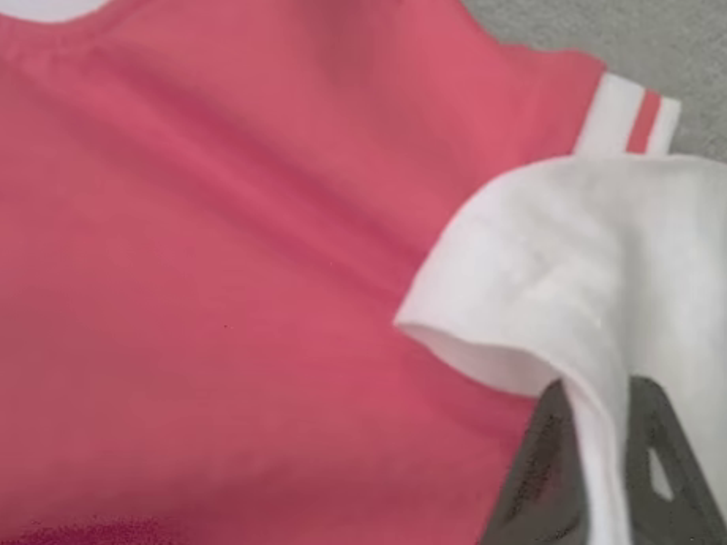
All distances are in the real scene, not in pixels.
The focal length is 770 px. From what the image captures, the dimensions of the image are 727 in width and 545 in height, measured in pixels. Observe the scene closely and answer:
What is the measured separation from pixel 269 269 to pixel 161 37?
0.171 ft

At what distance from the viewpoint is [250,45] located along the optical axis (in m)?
0.159

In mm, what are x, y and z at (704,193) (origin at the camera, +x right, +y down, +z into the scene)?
(58, -14, 126)

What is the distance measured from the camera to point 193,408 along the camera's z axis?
126 millimetres

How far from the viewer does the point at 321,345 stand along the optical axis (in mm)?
132

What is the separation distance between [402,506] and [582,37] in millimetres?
146

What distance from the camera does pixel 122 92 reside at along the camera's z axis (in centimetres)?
16.9

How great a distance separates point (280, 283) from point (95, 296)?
0.029 m

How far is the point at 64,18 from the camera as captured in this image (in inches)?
7.05

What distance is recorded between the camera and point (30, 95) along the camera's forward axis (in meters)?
0.176

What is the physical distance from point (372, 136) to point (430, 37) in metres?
0.030

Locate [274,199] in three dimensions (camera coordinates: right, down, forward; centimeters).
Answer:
(-1.5, -1.3, 15.2)

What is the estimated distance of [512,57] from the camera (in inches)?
6.22

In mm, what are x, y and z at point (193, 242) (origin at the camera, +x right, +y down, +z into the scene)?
(-28, -5, 151)

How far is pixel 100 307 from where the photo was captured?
0.471 feet

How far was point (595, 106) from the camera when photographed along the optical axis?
14.9 cm
